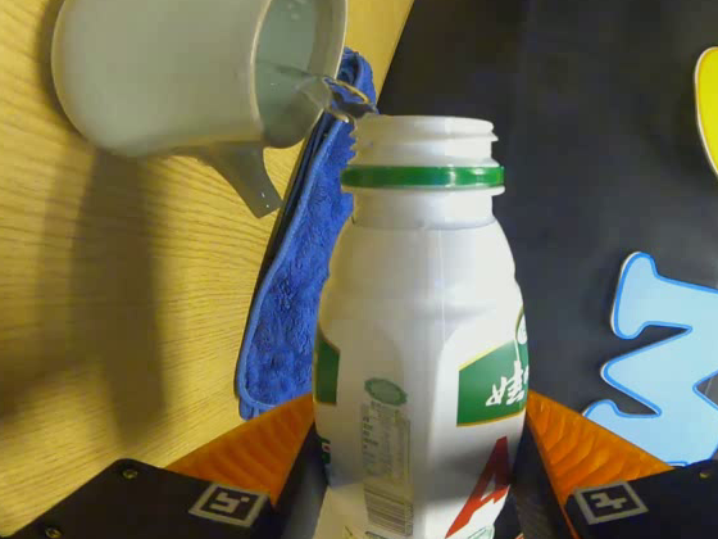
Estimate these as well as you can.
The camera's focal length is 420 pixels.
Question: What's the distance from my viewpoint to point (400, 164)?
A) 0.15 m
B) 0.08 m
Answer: B

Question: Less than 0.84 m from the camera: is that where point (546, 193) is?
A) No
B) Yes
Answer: B

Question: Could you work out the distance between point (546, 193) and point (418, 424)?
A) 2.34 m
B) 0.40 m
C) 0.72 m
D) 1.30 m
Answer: B

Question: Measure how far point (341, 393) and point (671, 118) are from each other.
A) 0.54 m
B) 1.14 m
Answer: A

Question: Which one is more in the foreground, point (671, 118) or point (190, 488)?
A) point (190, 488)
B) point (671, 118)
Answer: A

